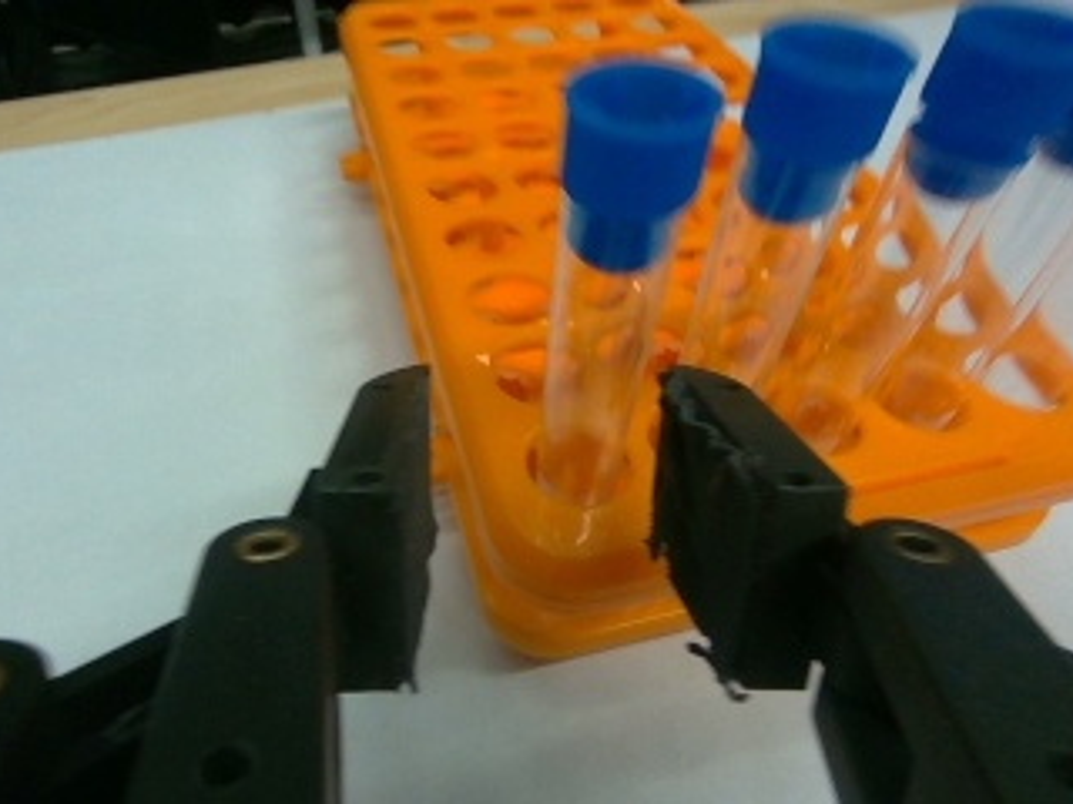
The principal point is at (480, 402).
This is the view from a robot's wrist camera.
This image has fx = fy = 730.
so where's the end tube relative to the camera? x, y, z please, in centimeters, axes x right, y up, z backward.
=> (1.7, 1.1, -9.2)
